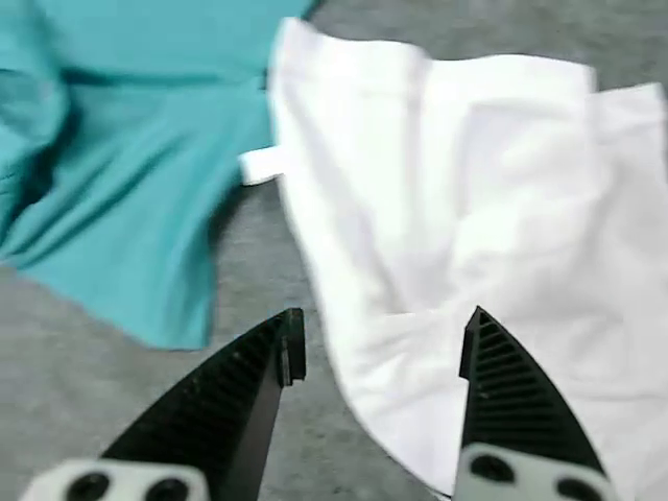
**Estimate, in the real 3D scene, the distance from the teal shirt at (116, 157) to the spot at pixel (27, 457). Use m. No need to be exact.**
0.15

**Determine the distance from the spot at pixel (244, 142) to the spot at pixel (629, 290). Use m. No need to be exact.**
0.19

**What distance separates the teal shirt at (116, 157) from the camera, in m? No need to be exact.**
0.22

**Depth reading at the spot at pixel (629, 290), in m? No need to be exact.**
0.22

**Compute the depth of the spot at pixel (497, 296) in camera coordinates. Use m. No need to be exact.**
0.22

